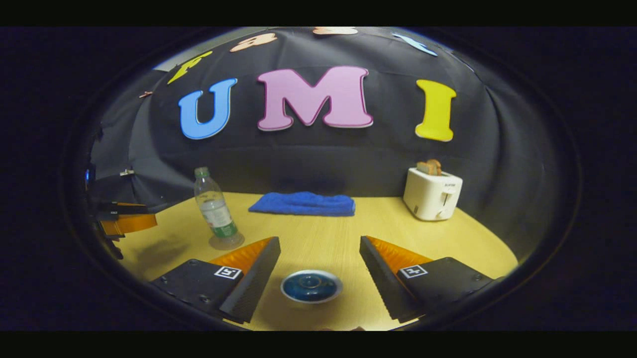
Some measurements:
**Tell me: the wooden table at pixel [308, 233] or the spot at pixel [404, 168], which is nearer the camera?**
The closer one is the wooden table at pixel [308, 233].

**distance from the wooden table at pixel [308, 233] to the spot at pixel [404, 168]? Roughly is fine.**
About 41cm, straight-line.

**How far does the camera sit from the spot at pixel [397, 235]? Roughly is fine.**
Around 32cm.

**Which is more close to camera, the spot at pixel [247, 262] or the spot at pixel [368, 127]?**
The spot at pixel [247, 262] is nearer the lens.

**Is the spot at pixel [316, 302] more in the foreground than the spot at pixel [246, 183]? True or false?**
true

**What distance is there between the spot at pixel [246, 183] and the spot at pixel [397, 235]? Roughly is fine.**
I get 57cm.

